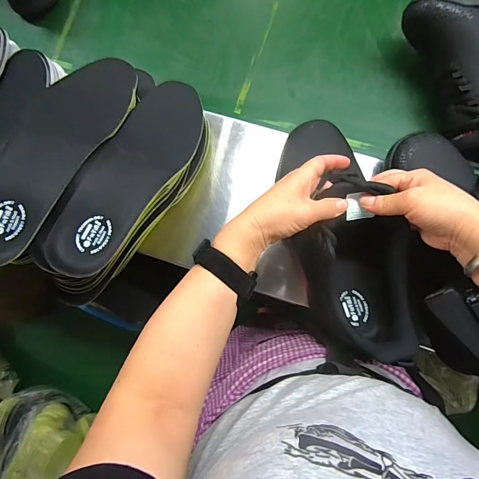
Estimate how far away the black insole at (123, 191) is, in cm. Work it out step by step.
Edge pixels: (194, 90), (51, 269)
Physical span across the view: about 27.6 cm
Span in pixels = sqrt((194 - 51)^2 + (269 - 90)^2) = 229 px
Focal length: about 330 px
Depth = focal length * physical span / span in pixels = 330 * 27.6 / 229 = 39.8 cm
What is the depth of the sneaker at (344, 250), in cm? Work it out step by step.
Edge pixels: (317, 119), (391, 364)
Physical span across the view: about 30.5 cm
Span in pixels = sqrt((391 - 317)^2 + (364 - 119)^2) = 256 px
Depth = focal length * physical span / span in pixels = 330 * 30.5 / 256 = 39.3 cm
